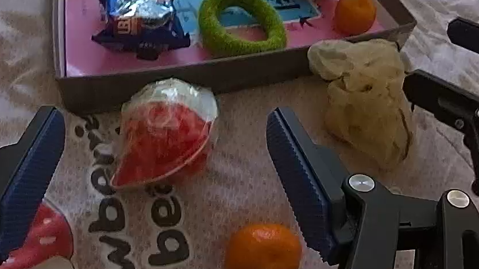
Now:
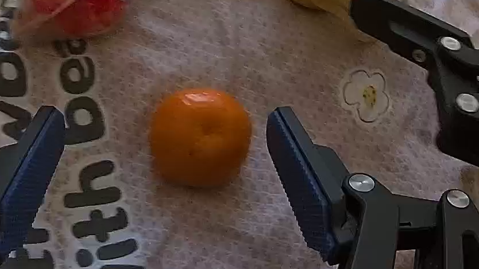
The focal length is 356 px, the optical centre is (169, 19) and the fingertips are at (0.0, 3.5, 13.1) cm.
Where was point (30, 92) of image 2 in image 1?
[127, 226]
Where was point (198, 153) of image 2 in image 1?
out of view
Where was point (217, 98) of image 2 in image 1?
[279, 233]
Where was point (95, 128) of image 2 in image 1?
[182, 252]
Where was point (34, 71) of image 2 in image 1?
[130, 210]
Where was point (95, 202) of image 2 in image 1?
out of view
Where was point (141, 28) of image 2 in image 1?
[215, 170]
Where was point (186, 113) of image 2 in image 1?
[257, 248]
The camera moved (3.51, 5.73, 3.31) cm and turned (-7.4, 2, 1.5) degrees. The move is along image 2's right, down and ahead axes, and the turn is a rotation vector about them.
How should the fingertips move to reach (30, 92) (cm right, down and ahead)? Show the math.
Same point in image 1: (127, 226)
Lens distortion: noticeable, but triangulation still works here
Without the rotation = (127, 226) rotated by (7.4, -2, -1.5) degrees = (122, 170)
Parallax in x = 122 - 30 = 92 px
Pixels from centre = 122 - 169 = -47 px
Depth = (focal length * move right - pixels from centre * move ahead) / parallax = (356 * 3.51 - (-47) * 3.31) / 92 = (1249.56 - (-155.57)) / 92 = 1405.13 / 92 = 15.3 cm
Right of the camera ~ -6.4 cm
Down from the camera ~ 3.4 cm
Offset = (right, down, depth) - fingertips = (-6.4, 3.4, 15.3) - (0.0, 3.5, 13.1) = (-6.4, -0.1, 2.2) cm
Between the fingers? no
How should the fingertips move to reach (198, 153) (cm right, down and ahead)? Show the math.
Same point in image 1: out of view, so can't triangulate
Depth ~ 11.9 cm
Right of the camera ~ 1.0 cm
Down from the camera ~ 4.7 cm
Offset = (right, down, depth) - fingertips = (1.0, 4.7, 11.9) - (0.0, 3.5, 13.1) = (1.0, 1.2, -1.2) cm
Between the fingers? yes
